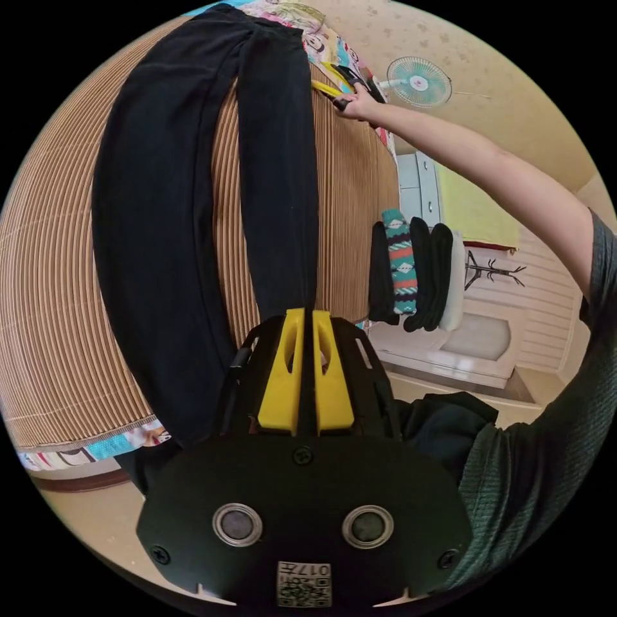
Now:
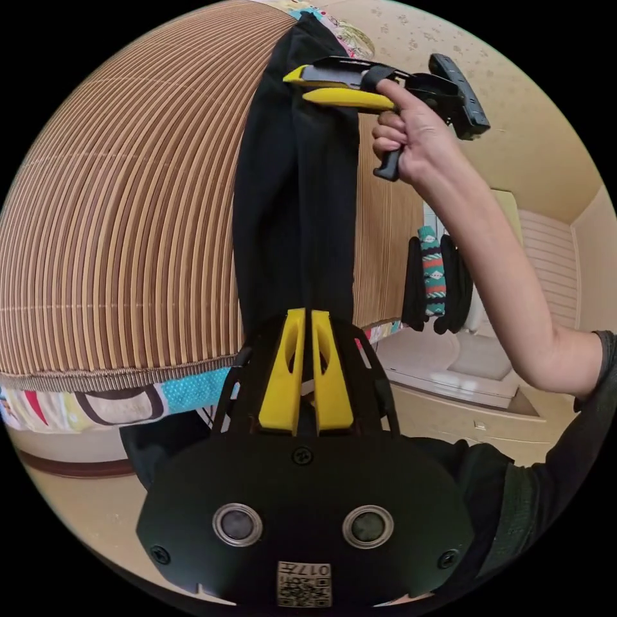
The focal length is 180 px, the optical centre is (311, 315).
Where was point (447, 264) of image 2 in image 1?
[418, 254]
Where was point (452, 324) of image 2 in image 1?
[426, 324]
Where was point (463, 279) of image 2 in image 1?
[438, 274]
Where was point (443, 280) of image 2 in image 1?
[414, 273]
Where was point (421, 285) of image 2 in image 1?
[389, 279]
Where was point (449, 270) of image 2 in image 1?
[421, 261]
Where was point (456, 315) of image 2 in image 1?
[429, 315]
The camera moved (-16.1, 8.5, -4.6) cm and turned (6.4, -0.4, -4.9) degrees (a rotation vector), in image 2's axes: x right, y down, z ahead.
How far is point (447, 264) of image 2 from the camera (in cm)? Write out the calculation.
Match in image 1: (418, 254)
Lens distortion: too large to triangulate
Depth ≈ 56.0 cm
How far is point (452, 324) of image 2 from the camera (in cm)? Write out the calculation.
Match in image 1: (426, 324)
Lens distortion: too large to triangulate
Depth ≈ 57.4 cm
